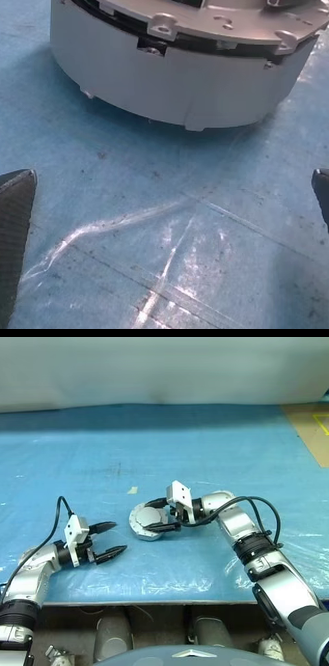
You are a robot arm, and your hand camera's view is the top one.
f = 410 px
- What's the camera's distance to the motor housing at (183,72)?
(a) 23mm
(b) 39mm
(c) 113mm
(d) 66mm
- c
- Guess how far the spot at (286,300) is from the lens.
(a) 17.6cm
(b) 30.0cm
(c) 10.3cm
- c
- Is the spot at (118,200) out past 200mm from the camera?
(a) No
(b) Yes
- a
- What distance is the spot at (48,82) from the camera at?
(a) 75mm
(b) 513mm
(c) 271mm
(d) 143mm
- d
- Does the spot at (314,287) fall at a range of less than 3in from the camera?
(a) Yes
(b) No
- b
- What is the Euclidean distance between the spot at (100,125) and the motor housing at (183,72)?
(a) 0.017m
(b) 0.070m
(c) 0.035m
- c
